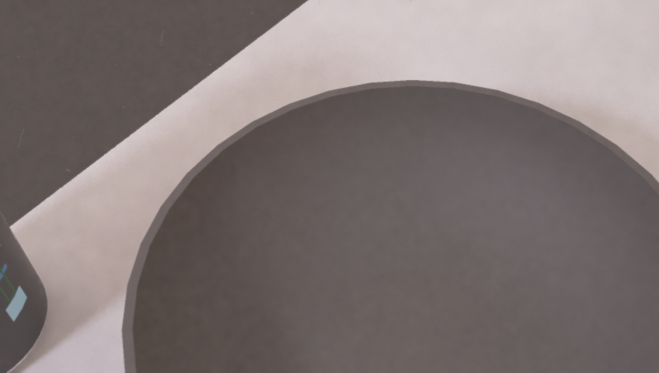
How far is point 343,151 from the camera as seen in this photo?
294 millimetres

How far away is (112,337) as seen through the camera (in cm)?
28.1

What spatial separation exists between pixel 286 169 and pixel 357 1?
129 millimetres

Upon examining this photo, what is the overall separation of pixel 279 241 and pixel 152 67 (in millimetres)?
1206

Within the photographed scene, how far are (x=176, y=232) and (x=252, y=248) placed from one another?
3.2 centimetres

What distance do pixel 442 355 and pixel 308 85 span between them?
0.450 ft

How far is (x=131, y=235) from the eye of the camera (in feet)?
1.010

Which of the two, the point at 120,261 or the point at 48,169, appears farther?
the point at 48,169

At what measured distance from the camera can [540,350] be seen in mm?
266

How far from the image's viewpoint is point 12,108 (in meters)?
1.388

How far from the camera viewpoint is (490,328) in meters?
0.273

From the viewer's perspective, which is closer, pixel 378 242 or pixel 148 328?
pixel 148 328

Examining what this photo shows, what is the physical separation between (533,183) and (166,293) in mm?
128

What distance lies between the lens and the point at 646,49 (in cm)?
35.7

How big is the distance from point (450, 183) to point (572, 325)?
0.064 metres

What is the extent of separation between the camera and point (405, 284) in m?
0.285

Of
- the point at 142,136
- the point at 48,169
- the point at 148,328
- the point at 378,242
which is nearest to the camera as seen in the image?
the point at 148,328

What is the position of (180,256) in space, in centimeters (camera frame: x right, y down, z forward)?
(-4.7, 2.2, 26.1)

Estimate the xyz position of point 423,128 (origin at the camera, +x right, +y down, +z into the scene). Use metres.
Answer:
(0.033, -0.020, 0.292)

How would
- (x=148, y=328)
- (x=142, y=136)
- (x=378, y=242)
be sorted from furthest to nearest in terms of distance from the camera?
1. (x=142, y=136)
2. (x=378, y=242)
3. (x=148, y=328)

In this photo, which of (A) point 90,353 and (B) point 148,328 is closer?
(B) point 148,328

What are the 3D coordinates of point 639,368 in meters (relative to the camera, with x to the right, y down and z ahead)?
(0.092, 0.054, 0.245)

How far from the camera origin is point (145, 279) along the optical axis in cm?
24.3
